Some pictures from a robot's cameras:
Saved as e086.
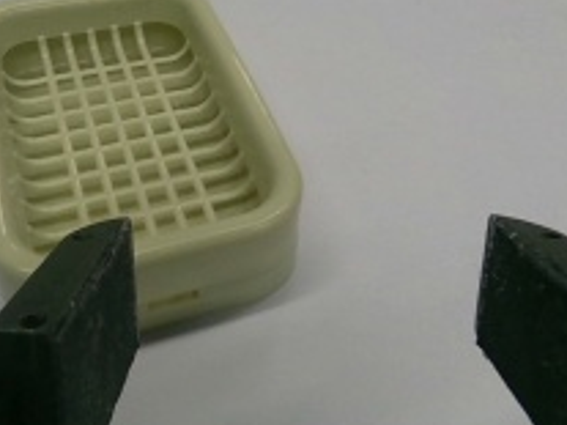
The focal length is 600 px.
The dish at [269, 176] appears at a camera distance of 0.167 m.
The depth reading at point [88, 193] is 0.179 m.
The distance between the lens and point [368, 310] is 0.176 m.
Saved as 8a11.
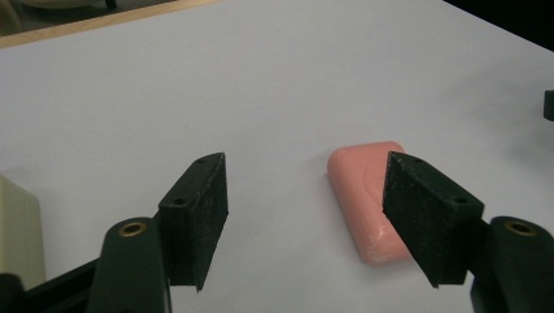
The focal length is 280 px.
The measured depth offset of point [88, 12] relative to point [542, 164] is 1.204 m.
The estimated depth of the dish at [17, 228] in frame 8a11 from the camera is 0.156 m.
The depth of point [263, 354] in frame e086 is 0.164 m.
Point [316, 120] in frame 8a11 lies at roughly 0.248 m from the camera.
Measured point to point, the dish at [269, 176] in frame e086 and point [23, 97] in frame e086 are 0.096 m apart.
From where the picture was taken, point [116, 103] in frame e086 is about 0.198 m away.
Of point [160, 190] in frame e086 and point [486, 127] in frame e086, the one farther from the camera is point [486, 127] in frame e086.
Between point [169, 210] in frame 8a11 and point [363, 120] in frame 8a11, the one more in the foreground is point [169, 210] in frame 8a11.
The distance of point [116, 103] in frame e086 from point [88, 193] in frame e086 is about 0.037 m.
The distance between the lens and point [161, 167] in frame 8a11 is 0.210 m.
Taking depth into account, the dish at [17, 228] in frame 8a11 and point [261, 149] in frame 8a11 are 0.156 m apart.
